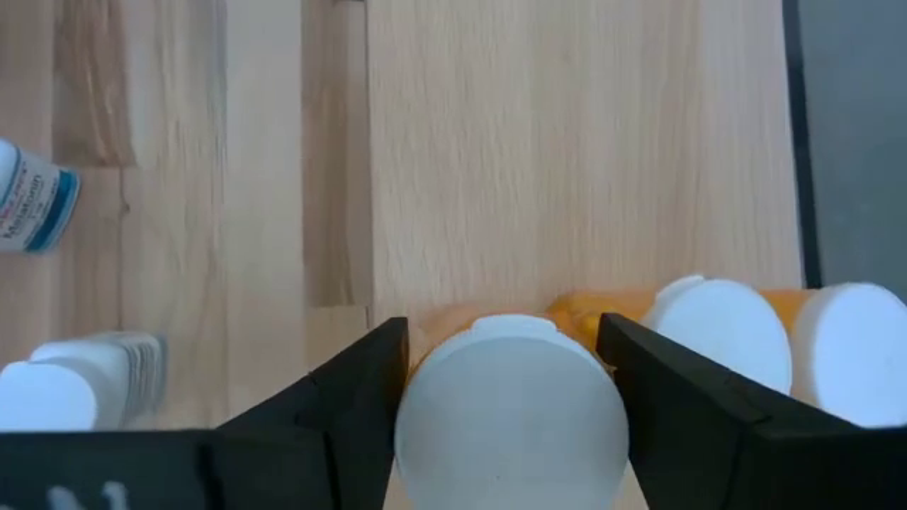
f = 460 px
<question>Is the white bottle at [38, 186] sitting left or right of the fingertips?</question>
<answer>left</answer>
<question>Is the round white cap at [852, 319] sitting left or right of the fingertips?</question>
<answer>right</answer>
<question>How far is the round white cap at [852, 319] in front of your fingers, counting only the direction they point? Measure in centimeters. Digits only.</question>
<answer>1.6</answer>
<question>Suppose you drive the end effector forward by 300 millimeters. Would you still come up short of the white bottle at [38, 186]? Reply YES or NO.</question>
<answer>NO</answer>
